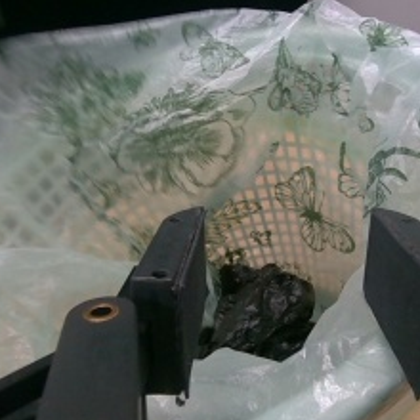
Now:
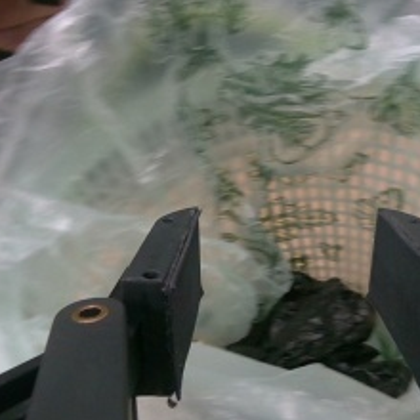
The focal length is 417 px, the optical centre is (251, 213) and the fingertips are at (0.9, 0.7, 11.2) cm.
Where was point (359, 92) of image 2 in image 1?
[246, 87]
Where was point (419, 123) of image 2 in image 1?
[311, 101]
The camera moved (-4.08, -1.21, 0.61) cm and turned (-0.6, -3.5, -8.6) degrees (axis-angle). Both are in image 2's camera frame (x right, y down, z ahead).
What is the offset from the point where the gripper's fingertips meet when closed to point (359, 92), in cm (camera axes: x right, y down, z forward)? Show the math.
Match in image 1: (246, 87)
Lens distortion: small
Without the rotation = (246, 87) rotated by (0.6, 3.5, 8.6) degrees = (291, 84)
Disparity in x = 291 − 359 = -68 px
Pixels from centre = 291 − 251 = 40 px
Depth = (focal length × move right − pixels from centre × move ahead) / disparity = (417 × (-4.08) − 40 × 0.61) / (-68) = (-1701.36 − 24.4) / (-68) = -1725.76 / (-68) = 25.4 cm
Right of the camera = (x − centre x) × depth / focal length = (359 − 251) × 25.4 / 417 = 6.6 cm
Down from the camera = (y − centre y) × depth / focal length = (92 − 213) × 25.4 / 417 = -7.4 cm
From the fingertips = (right, down, depth) − fingertips = (6.6, -7.4, 25.4) − (0.9, 0.7, 11.2) = (5.7, -8.1, 14.2) cm
If I closed now, would that point be between the fingertips? no
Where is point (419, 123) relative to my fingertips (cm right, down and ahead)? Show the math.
Match in image 1: (311, 101)
Lens distortion: small
Without the rotation = (311, 101) rotated by (0.6, 3.5, 8.6) degrees = (354, 107)
Disparity in x = 354 − 419 = -65 px
Pixels from centre = 354 − 251 = 103 px
Depth = (focal length × move right − pixels from centre × move ahead) / disparity = (417 × (-4.08) − 103 × 0.61) / (-65) = (-1701.36 − 62.83) / (-65) = -1764.19 / (-65) = 27.1 cm
Right of the camera = (x − centre x) × depth / focal length = (419 − 251) × 27.1 / 417 = 10.9 cm
Down from the camera = (y − centre y) × depth / focal length = (123 − 213) × 27.1 / 417 = -5.8 cm
From the fingertips = (right, down, depth) − fingertips = (10.9, -5.8, 27.1) − (0.9, 0.7, 11.2) = (10.0, -6.5, 15.9) cm
If I closed now, would that point be between the fingertips? no
